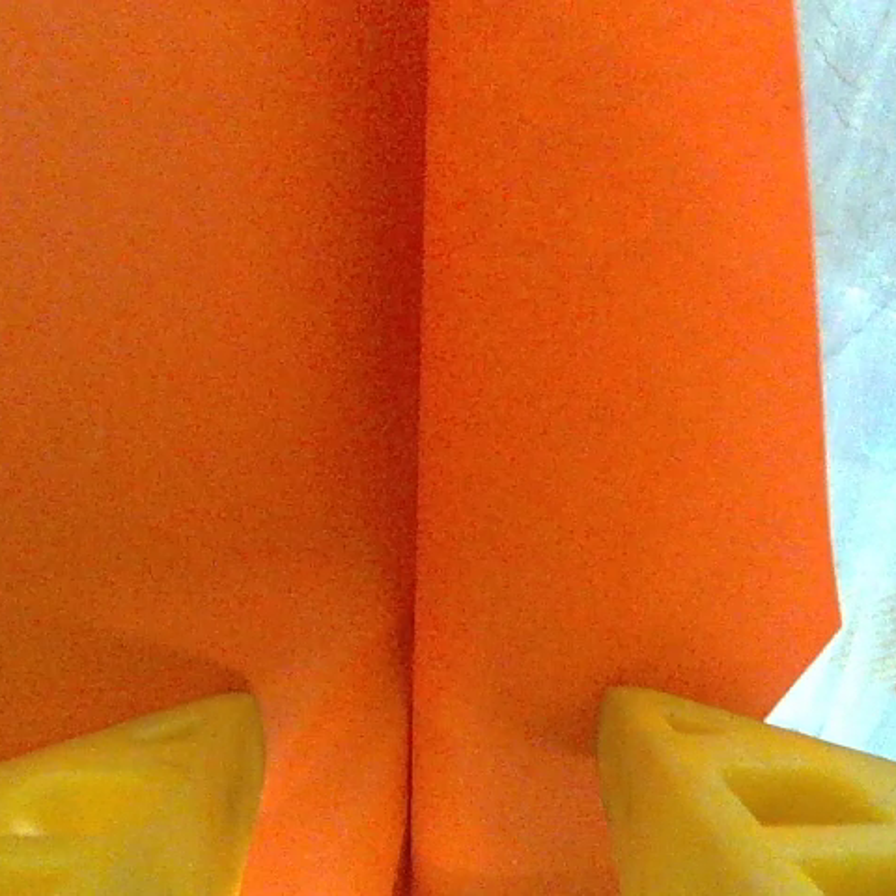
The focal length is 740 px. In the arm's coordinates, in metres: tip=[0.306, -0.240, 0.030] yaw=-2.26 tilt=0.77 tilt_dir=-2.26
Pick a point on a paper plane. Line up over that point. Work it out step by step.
Paper plane: at (615, 374)
Where the gripper would land: (365, 682)
Gap right in the image: about 0.029 m
Gap up in the image: about 0.041 m
Image right, in the arm's axes = (cos(yaw), sin(yaw)) = (cos(-2.26), sin(-2.26)) = (-0.636, -0.772)
Image up, in the arm's axes = (-sin(yaw), cos(yaw)) = (0.772, -0.636)
Move = gap right * image right + gap up * image up = 0.029 * (-0.636, -0.772) + 0.041 * (0.772, -0.636) = (0.013, -0.048) m
Target = tip + move = (0.306, -0.240) + (0.013, -0.048) = (0.319, -0.288) m
Length of the move = sqrt(0.013^2 + (-0.048)^2) = 0.050 m
Lined up to begin with (within 0.02 m)? 0.050 >= 0.02, so no
